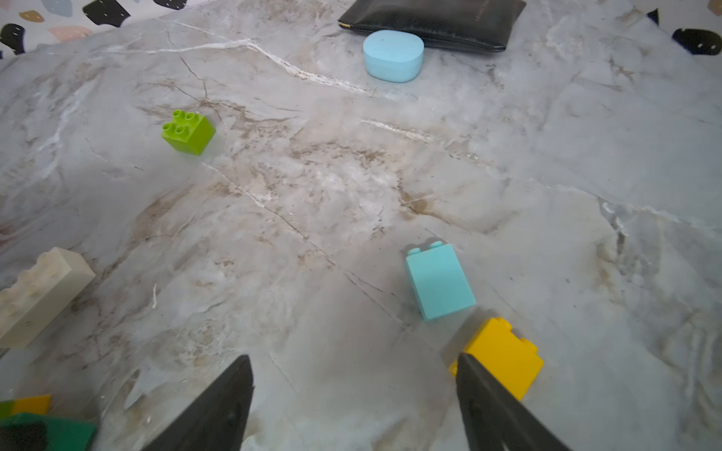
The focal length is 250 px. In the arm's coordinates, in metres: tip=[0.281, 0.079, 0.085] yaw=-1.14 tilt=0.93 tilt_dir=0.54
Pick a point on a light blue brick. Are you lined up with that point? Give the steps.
Light blue brick: at (439, 281)
Where the gripper would land if lowered straight down: (373, 365)
Offset right in the picture ≈ 0.044 m
Offset up in the picture ≈ 0.045 m
Picture right, in the arm's axes = (cos(yaw), sin(yaw)) = (cos(-1.14), sin(-1.14)) = (0.418, -0.909)
Picture up, in the arm's axes = (-sin(yaw), cos(yaw)) = (0.909, 0.418)
Move = offset right * picture right + offset up * picture up = 0.044 * (0.418, -0.909) + 0.045 * (0.909, 0.418) = (0.059, -0.021) m
Goal = tip + move = (0.281, 0.079) + (0.059, -0.021) = (0.340, 0.058) m
Distance to move = sqrt(0.059^2 + (-0.021)^2) = 0.063 m
Lined up (within 0.02 m)? 0.063 >= 0.02, so no
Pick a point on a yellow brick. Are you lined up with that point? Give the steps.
Yellow brick: at (504, 359)
Where the gripper would land if lowered straight down: (373, 365)
Offset right in the picture ≈ 0.073 m
Offset up in the picture ≈ 0.003 m
Picture right, in the arm's axes = (cos(yaw), sin(yaw)) = (cos(-1.14), sin(-1.14)) = (0.418, -0.909)
Picture up, in the arm's axes = (-sin(yaw), cos(yaw)) = (0.909, 0.418)
Move = offset right * picture right + offset up * picture up = 0.073 * (0.418, -0.909) + 0.003 * (0.909, 0.418) = (0.033, -0.065) m
Goal = tip + move = (0.281, 0.079) + (0.033, -0.065) = (0.314, 0.014) m
Distance to move = sqrt(0.033^2 + (-0.065)^2) = 0.073 m
Lined up (within 0.02 m)? 0.073 >= 0.02, so no
